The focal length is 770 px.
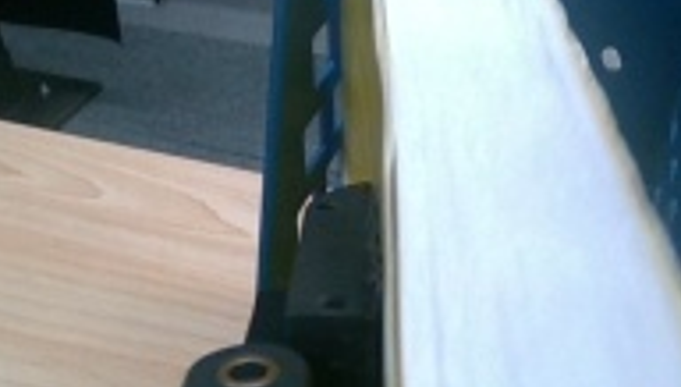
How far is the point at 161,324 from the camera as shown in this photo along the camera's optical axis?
337 millimetres

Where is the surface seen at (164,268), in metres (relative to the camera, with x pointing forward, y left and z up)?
(0.363, 0.081, -0.035)

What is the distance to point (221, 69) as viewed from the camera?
1757mm

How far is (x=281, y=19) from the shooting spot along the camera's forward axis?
0.138 m

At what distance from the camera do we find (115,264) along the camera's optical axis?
0.366 metres

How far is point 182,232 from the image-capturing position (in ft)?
1.254

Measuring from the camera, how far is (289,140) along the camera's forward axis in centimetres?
15.8

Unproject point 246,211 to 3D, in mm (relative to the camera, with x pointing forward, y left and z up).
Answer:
(394, 47, -9)

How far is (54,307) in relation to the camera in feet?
1.134

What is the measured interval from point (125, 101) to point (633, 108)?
153.0 centimetres

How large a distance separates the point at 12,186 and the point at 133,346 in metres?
0.139

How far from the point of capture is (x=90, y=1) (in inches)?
57.44

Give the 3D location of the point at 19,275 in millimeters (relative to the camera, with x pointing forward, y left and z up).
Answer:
(362, 148, -38)

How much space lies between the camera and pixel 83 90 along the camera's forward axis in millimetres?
1671
